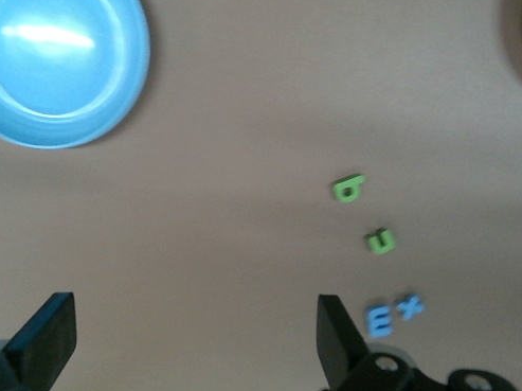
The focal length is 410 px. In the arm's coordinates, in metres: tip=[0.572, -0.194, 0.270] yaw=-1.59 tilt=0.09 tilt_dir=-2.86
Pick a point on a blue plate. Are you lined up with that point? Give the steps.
Blue plate: pixel (40, 35)
Going straight down, the gripper lands at: (205, 177)
Offset right in the image ≈ -0.156 m
Offset up in the image ≈ 0.147 m
Image right, in the arm's axes = (cos(yaw), sin(yaw)) = (cos(-1.59), sin(-1.59)) = (-0.019, -1.000)
Image up, in the arm's axes = (-sin(yaw), cos(yaw)) = (1.000, -0.019)
Move = offset right × image right + offset up × image up = -0.156 × (-0.019, -1.000) + 0.147 × (1.000, -0.019) = (0.150, 0.153) m
Target = tip + move = (0.572, -0.194) + (0.150, 0.153) = (0.722, -0.041) m
Distance to move = √(0.150² + 0.153²) = 0.214 m
Lined up (within 0.02 m)? 0.214 ≥ 0.02, so no
